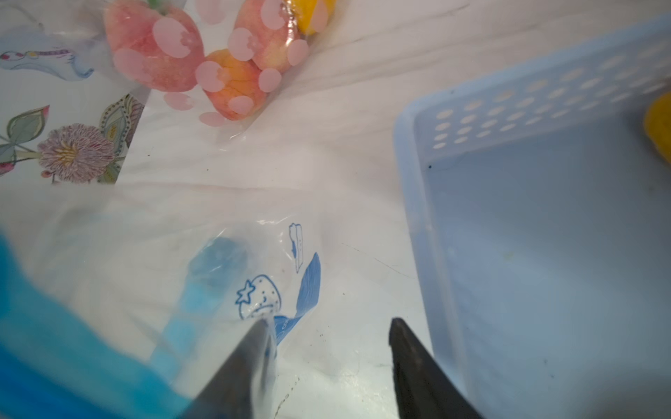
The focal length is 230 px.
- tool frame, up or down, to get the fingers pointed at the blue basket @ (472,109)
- Up.
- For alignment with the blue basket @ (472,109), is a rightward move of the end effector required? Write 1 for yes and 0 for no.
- 1
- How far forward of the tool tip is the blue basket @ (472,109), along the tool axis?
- ~0.073 m.
